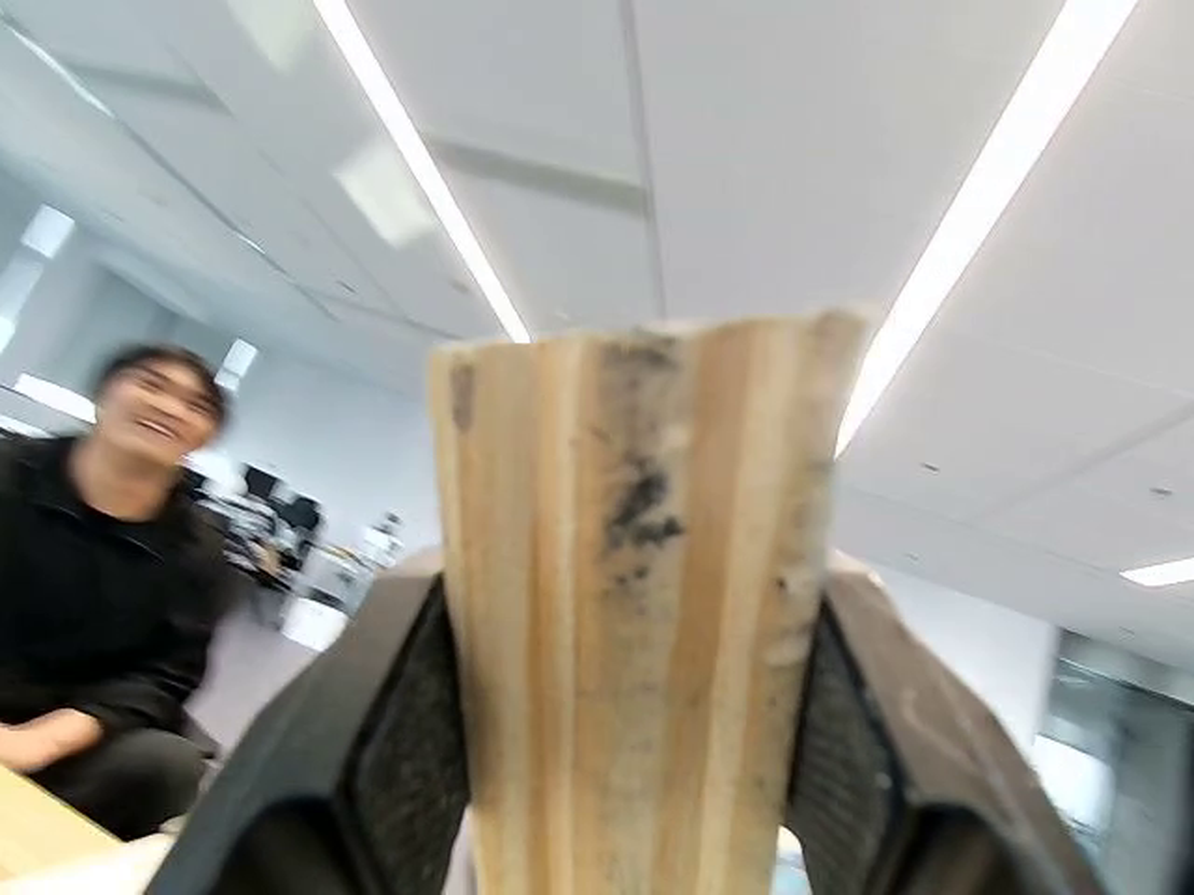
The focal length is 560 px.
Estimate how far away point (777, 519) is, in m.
0.063
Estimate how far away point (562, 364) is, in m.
0.062
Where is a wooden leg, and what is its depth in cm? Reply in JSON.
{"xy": [637, 480], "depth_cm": 6.3}
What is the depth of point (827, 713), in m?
0.065
